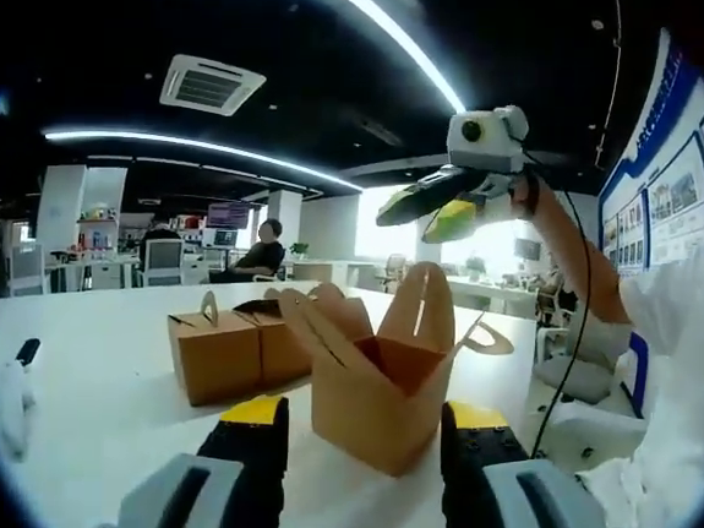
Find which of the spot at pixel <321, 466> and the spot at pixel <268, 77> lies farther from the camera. spot at pixel <268, 77>
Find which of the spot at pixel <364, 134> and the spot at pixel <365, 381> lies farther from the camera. spot at pixel <364, 134>
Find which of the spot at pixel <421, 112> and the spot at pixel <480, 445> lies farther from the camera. spot at pixel <421, 112>
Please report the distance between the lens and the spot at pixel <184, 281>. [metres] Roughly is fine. 2.4
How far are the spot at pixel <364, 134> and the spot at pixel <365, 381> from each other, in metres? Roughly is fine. 3.8
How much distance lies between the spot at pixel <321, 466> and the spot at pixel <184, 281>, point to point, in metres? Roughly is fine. 2.8
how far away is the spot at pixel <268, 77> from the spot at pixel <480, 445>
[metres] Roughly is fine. 2.9
